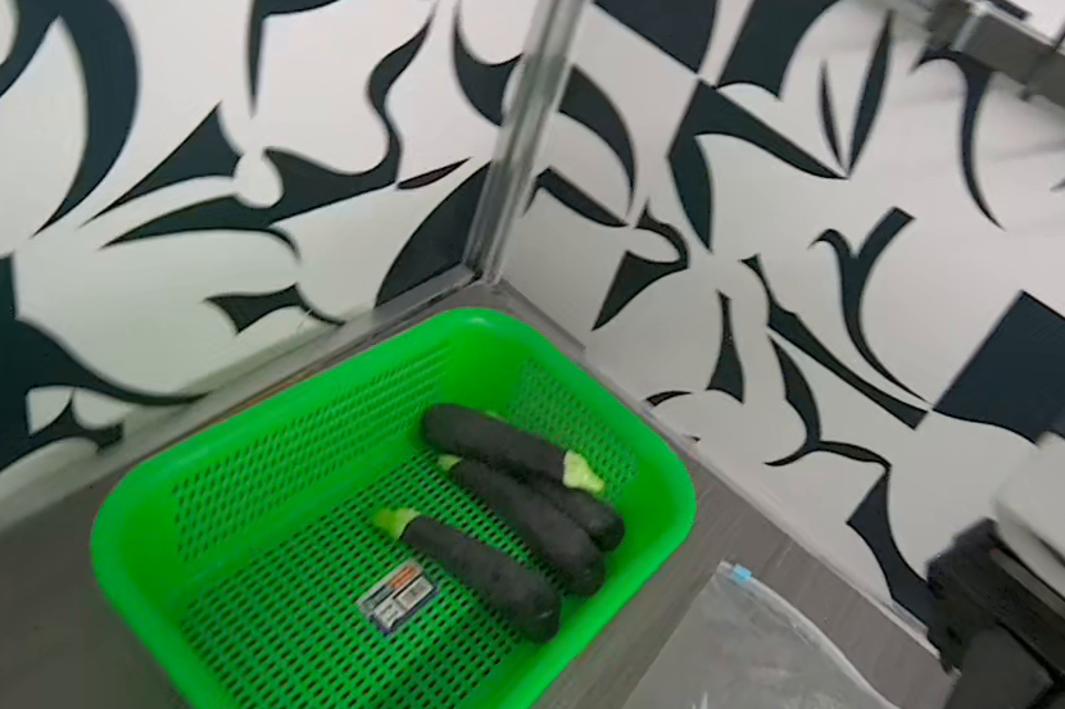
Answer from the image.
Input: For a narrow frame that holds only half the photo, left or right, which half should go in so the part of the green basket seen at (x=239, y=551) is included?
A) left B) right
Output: A
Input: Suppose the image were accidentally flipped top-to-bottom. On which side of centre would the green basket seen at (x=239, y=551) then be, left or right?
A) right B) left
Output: B
